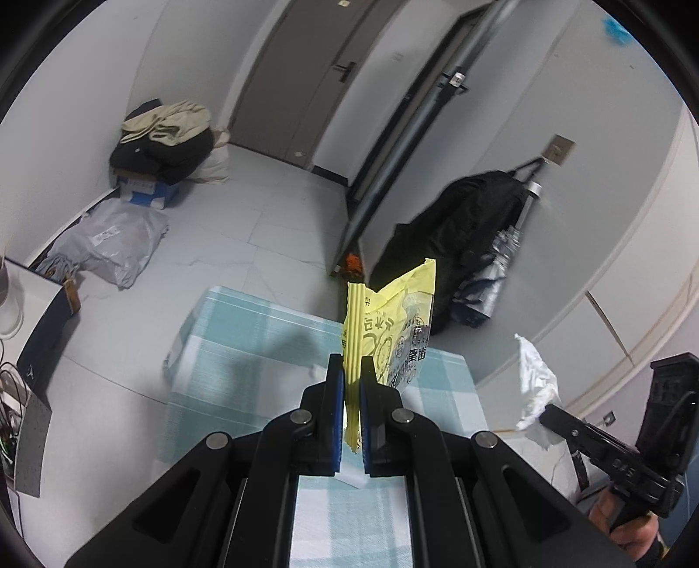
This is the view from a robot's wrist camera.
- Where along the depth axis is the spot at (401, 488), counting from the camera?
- 24.3 cm
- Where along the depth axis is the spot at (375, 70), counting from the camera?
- 164.4 cm
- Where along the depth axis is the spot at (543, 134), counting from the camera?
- 44.4 cm
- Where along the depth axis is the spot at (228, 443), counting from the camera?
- 6.6 cm
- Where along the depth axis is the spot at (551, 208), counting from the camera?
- 41.3 cm
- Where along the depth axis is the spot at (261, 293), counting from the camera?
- 96.1 cm
